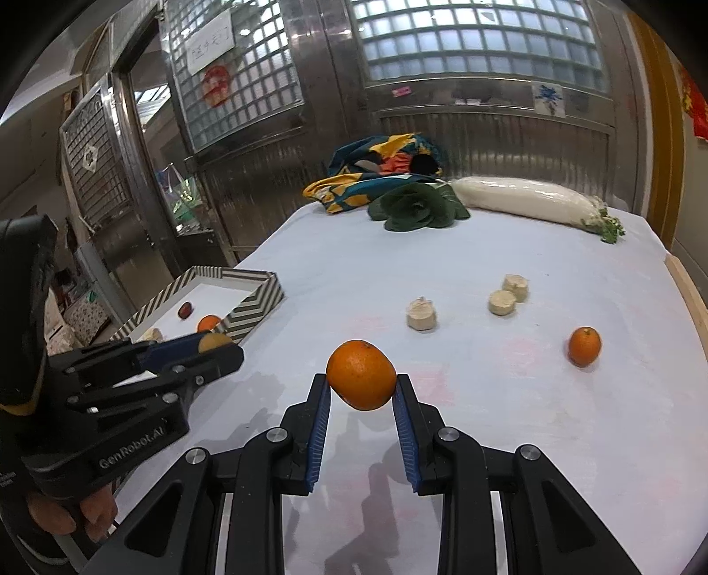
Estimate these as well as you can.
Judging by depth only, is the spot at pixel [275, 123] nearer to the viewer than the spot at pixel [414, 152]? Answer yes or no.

no

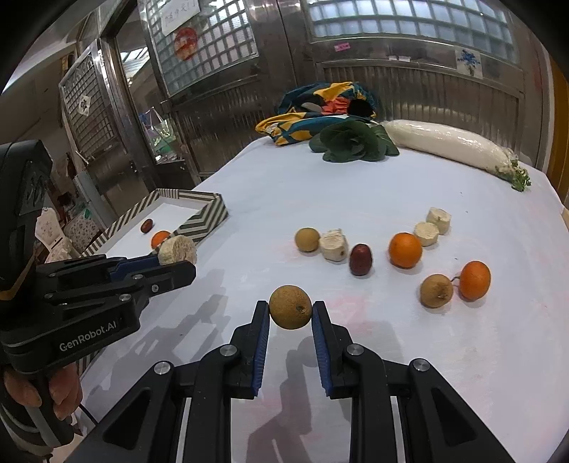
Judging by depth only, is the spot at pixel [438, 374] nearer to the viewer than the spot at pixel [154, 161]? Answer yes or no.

yes

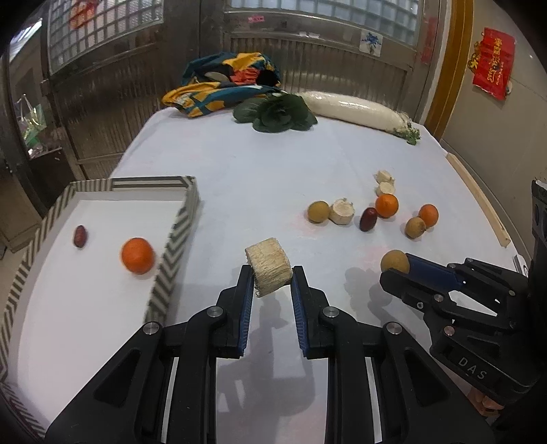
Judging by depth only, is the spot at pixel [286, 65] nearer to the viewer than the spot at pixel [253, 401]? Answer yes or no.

no

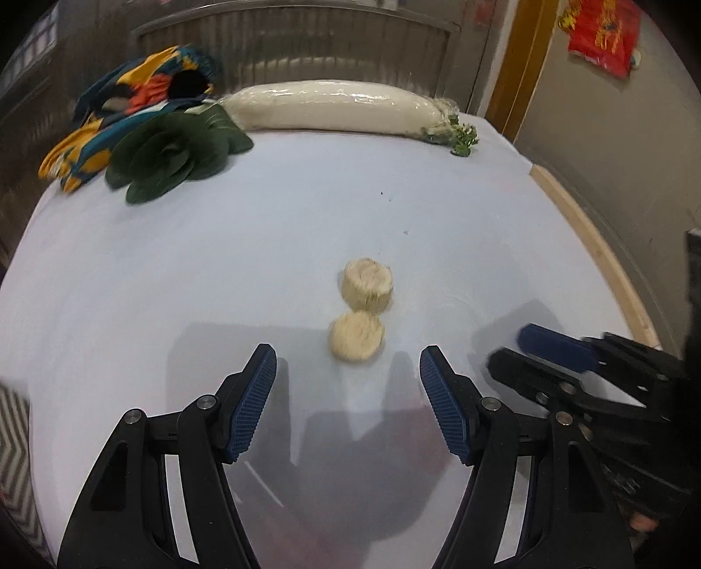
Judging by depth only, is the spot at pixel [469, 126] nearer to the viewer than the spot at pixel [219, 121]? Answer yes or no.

no

